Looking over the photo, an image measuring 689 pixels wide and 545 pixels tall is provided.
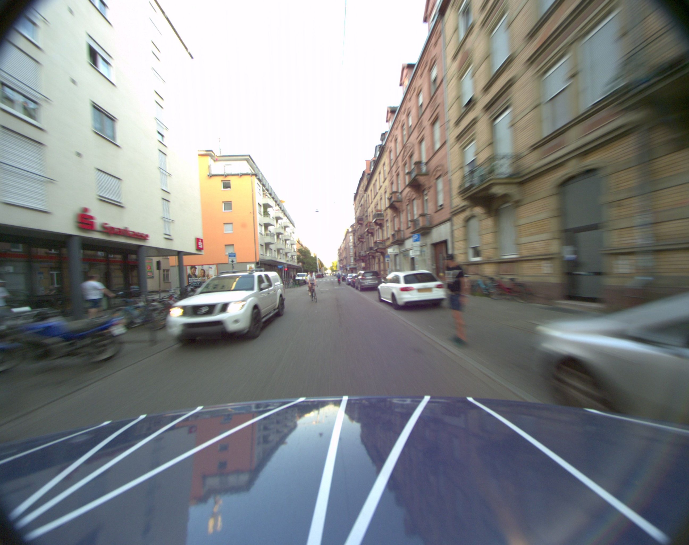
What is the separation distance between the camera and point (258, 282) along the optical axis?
24.3 feet

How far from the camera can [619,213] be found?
5.74 m

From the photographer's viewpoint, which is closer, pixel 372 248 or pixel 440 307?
pixel 440 307

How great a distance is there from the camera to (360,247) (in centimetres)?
5506

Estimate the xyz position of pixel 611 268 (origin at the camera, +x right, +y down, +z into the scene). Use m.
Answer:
(6.53, -0.17, 5.95)

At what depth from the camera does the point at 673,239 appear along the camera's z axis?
4876 mm

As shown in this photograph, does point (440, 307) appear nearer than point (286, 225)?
Yes

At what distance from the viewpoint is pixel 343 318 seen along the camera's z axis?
8.56 metres

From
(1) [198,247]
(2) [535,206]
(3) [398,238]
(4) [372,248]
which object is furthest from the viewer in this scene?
(4) [372,248]

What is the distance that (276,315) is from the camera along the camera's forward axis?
8433mm

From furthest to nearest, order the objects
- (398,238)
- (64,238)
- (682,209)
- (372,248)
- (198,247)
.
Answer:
(372,248) → (398,238) → (198,247) → (64,238) → (682,209)

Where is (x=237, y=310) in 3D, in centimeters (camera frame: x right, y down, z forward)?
(-252, 81, 562)

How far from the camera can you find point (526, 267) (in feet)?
28.1

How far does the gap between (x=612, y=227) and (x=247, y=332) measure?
911cm

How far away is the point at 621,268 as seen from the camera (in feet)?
18.9

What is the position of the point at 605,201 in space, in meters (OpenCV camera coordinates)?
(6.39, -1.80, 5.95)

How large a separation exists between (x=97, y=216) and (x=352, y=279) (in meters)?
19.1

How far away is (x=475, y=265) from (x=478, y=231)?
162 centimetres

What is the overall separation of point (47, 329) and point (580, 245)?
13.9m

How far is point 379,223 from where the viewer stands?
2978cm

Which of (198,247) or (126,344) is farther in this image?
(198,247)

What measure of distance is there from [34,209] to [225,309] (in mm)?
8254

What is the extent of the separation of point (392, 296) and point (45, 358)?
8824mm
